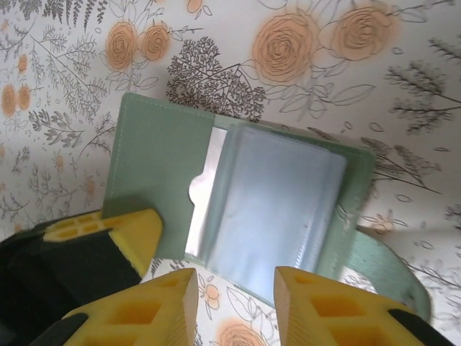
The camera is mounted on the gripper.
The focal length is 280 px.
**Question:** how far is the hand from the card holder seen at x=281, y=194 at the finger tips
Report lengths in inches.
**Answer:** About 3.0 inches.

